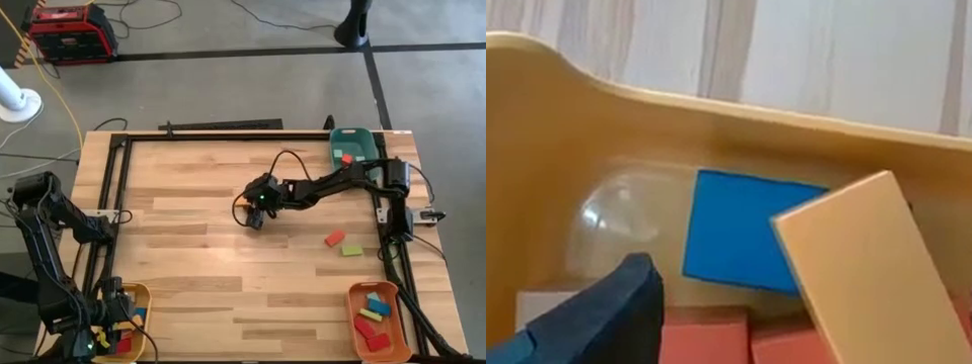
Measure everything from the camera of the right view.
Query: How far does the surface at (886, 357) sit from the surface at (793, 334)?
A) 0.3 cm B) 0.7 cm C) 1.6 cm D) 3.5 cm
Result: D
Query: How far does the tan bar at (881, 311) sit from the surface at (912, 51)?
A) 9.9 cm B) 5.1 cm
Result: A
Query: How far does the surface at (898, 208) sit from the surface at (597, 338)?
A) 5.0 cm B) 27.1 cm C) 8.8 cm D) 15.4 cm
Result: C
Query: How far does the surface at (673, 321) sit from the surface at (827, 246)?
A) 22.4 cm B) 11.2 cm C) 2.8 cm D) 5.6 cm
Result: D
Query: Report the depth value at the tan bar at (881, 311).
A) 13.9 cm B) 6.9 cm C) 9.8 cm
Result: A
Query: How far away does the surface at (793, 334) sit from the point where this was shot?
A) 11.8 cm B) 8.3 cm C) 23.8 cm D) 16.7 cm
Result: D
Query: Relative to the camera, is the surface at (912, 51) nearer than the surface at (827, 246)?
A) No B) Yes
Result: A
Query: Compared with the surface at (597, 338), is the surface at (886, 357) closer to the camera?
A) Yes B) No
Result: B
